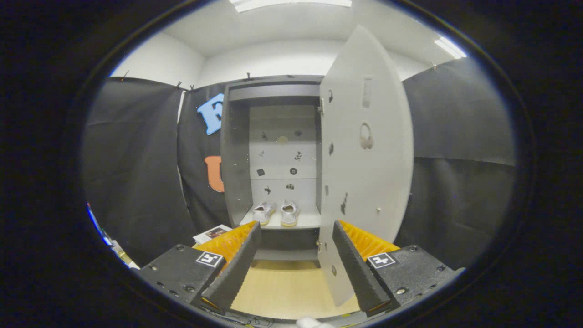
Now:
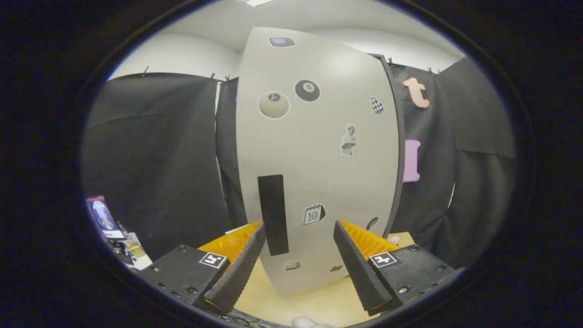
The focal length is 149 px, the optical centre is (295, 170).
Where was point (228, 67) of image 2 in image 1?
[194, 76]
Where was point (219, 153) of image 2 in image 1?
[180, 162]
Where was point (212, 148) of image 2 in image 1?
[173, 157]
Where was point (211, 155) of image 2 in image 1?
[173, 163]
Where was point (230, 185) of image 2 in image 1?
[191, 193]
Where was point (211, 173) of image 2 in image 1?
[173, 181]
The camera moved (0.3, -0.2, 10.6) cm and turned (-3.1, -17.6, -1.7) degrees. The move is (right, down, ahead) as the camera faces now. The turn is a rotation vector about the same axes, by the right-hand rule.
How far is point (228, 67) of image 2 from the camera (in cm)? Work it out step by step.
Same point in image 1: (194, 76)
Lens distortion: too large to triangulate
Estimated depth: about 112.5 cm
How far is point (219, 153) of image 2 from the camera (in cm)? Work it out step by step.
Same point in image 1: (180, 162)
Lens distortion: too large to triangulate
Estimated depth: about 104.9 cm
